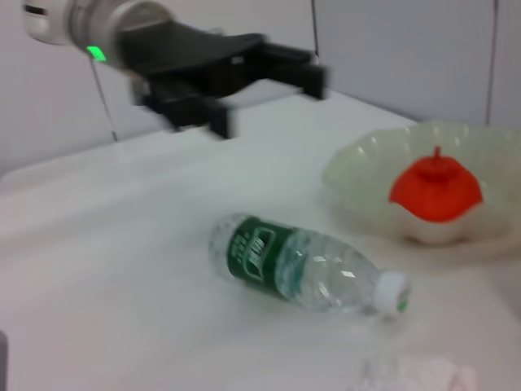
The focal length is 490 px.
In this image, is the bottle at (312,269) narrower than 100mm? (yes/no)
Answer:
Yes.
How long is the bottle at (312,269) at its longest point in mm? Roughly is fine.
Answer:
176
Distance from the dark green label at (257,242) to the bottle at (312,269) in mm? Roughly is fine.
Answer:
54
